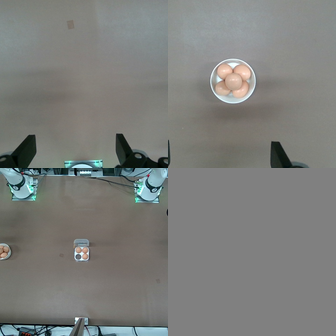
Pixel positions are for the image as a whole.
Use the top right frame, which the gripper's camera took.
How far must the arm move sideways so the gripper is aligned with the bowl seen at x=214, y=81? 3.8cm to the left
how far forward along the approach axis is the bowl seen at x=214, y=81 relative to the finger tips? Around 31.2cm
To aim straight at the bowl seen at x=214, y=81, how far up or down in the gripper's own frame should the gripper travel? 2.5cm up
